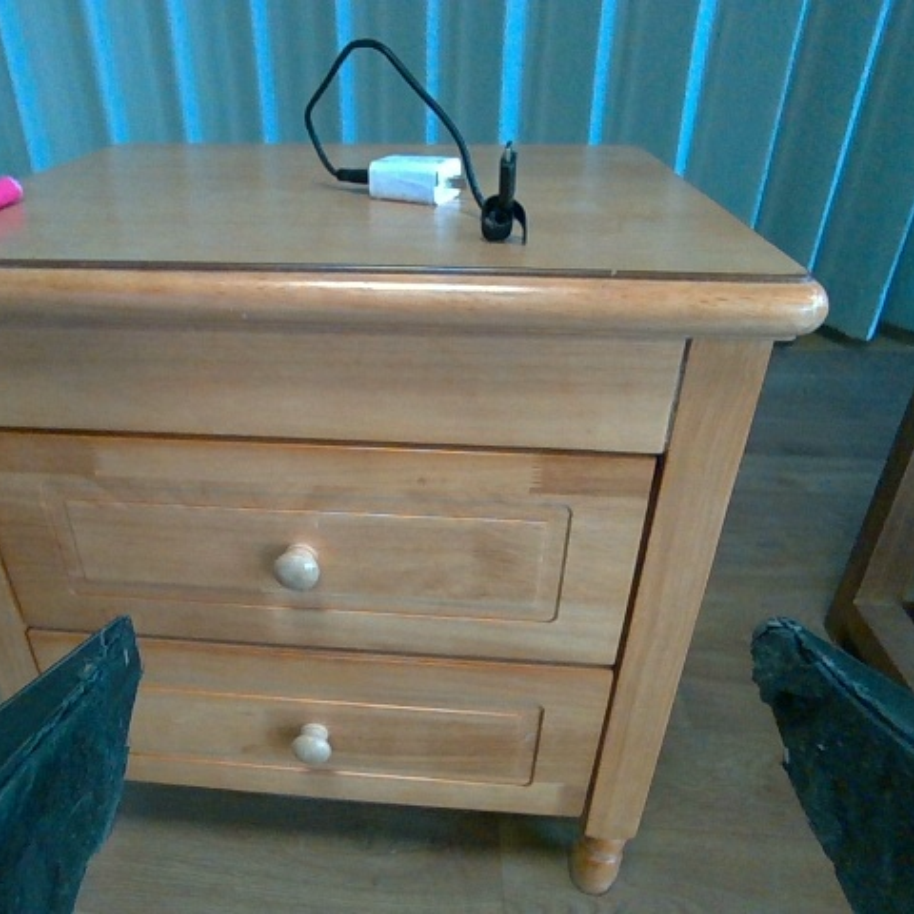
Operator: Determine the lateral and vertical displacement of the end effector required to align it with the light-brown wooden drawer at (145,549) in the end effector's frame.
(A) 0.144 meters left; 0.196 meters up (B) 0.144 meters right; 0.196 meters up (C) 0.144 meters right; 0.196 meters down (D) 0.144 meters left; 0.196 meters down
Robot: (D) 0.144 meters left; 0.196 meters down
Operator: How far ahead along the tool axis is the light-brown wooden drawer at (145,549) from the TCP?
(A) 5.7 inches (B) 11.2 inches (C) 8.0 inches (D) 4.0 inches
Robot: (B) 11.2 inches
